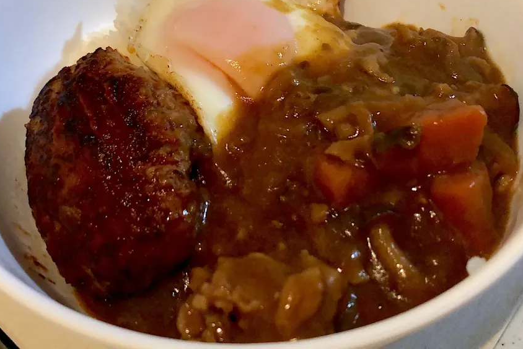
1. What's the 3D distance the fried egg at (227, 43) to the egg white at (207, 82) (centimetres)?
The segment joining the fried egg at (227, 43) and the egg white at (207, 82) has a length of 2 centimetres.
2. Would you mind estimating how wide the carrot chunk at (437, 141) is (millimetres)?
The physical width of the carrot chunk at (437, 141) comes out to 20 millimetres.
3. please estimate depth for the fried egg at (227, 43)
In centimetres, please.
Relative to the camera, the fried egg at (227, 43) sits at a depth of 30 centimetres.
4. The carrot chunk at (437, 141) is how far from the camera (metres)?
The range from the camera to the carrot chunk at (437, 141) is 0.25 metres.
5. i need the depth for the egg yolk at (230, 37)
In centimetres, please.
The z-distance from the camera to the egg yolk at (230, 37) is 30 centimetres.
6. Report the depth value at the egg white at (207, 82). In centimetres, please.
In camera coordinates, the egg white at (207, 82) has a depth of 29 centimetres.
